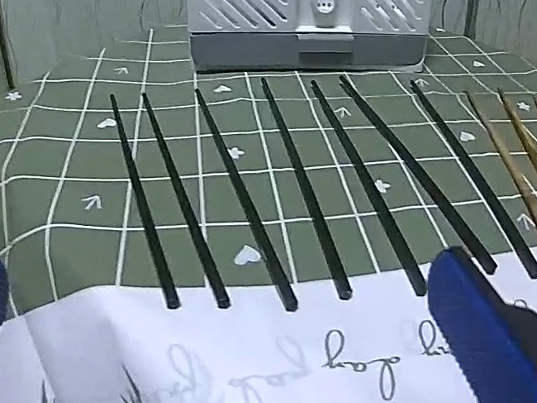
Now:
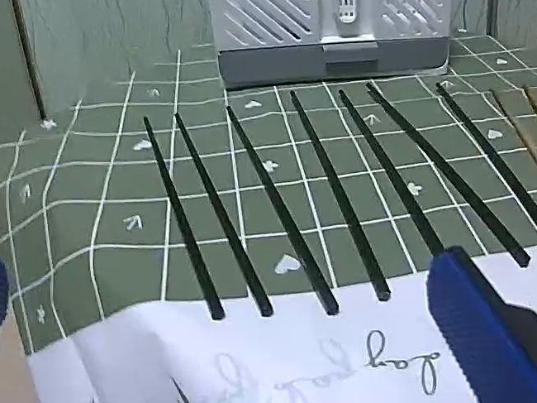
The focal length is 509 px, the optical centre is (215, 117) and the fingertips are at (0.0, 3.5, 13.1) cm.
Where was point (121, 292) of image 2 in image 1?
[76, 274]
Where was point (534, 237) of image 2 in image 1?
[502, 244]
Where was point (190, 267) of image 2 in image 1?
[147, 252]
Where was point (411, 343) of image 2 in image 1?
[371, 346]
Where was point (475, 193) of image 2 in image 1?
[444, 195]
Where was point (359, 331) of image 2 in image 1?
[318, 330]
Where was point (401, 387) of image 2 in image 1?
[359, 390]
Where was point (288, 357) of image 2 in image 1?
[244, 353]
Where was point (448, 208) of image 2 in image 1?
[415, 208]
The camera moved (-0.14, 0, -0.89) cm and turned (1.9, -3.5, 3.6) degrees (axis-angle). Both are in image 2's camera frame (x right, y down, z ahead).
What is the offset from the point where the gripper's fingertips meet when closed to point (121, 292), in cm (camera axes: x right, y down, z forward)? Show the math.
Match in image 1: (76, 274)
Lens distortion: too large to triangulate
Depth ≈ 27.8 cm
Right of the camera ≈ -5.4 cm
Down from the camera ≈ 10.1 cm
From the fingertips = (right, down, depth) - fingertips = (-5.4, 10.1, 27.8) - (0.0, 3.5, 13.1) = (-5.4, 6.6, 14.7) cm
Between the fingers? no
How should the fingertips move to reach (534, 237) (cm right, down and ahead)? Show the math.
Match in image 1: (502, 244)
Lens distortion: too large to triangulate
Depth ≈ 27.3 cm
Right of the camera ≈ 20.4 cm
Down from the camera ≈ 7.7 cm
From the fingertips = (right, down, depth) - fingertips = (20.4, 7.7, 27.3) - (0.0, 3.5, 13.1) = (20.4, 4.2, 14.2) cm
Between the fingers? no
